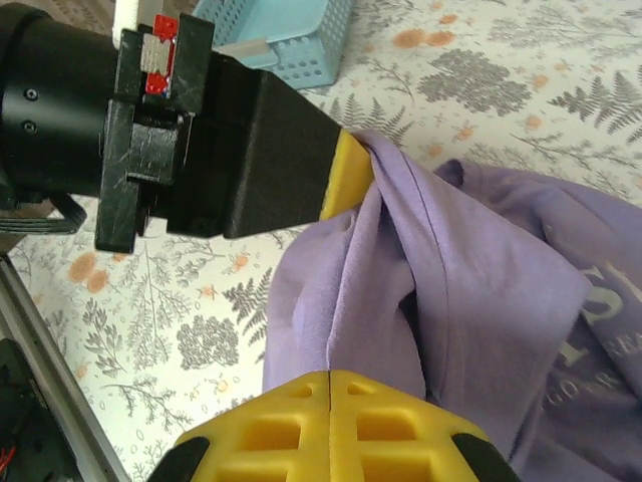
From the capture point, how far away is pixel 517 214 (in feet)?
0.931

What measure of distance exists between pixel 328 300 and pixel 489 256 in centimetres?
7.5

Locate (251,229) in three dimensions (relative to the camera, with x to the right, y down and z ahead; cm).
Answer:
(-2.6, -0.4, 14.2)

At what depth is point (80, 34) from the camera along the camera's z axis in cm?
12.2

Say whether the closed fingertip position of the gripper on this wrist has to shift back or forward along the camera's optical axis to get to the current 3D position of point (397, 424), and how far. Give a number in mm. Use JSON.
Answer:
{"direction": "back", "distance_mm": 22}

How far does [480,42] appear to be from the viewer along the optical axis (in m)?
0.453

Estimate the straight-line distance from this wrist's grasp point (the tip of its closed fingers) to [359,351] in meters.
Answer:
0.032

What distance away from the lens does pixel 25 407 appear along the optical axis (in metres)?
0.368

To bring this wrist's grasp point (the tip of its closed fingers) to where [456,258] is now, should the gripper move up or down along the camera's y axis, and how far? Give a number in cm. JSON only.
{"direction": "up", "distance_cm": 2.9}

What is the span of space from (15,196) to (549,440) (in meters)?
0.266

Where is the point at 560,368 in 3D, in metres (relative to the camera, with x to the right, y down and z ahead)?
(0.142, 0.076, 0.232)

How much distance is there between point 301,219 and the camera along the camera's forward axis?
0.485 ft

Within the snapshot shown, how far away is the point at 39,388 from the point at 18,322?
0.106m

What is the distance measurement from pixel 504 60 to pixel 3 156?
1.518ft

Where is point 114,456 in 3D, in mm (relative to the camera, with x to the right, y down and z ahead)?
(-179, 184, 331)

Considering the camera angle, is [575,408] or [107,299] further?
[107,299]

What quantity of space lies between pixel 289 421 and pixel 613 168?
0.368 m

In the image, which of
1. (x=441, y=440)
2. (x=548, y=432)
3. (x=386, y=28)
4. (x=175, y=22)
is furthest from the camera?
(x=386, y=28)

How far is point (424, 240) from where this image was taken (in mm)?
150

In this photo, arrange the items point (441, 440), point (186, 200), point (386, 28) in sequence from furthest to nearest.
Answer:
point (386, 28), point (186, 200), point (441, 440)

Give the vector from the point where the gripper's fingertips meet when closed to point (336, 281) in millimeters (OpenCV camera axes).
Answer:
(3, -22, 37)

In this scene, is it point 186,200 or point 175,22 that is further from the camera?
point 186,200

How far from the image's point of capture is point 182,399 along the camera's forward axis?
339 mm

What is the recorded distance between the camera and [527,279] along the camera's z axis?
162 millimetres

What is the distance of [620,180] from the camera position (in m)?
0.318

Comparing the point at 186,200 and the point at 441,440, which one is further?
the point at 186,200

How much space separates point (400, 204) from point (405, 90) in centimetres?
34.4
